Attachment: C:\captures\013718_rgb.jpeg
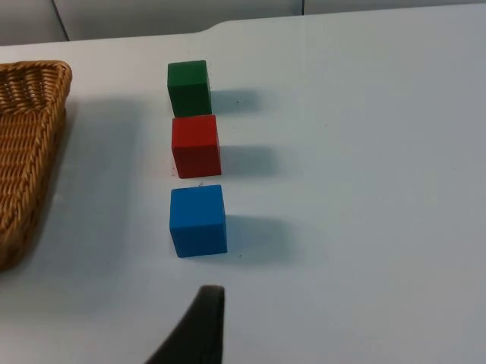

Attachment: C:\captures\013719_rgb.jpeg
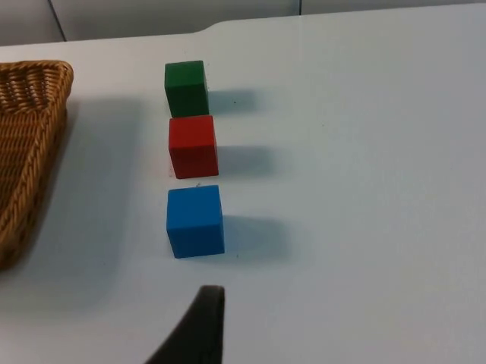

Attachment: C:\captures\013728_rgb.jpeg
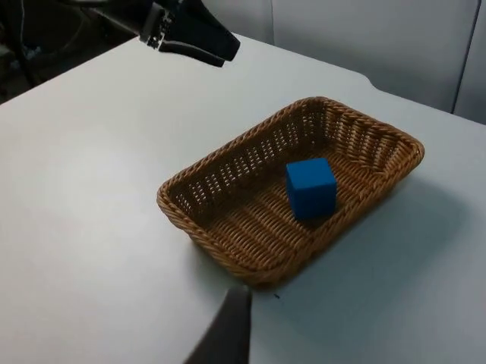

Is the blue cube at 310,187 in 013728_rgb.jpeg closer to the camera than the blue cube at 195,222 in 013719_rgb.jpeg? no
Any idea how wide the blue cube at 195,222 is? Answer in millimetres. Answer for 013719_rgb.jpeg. 50mm
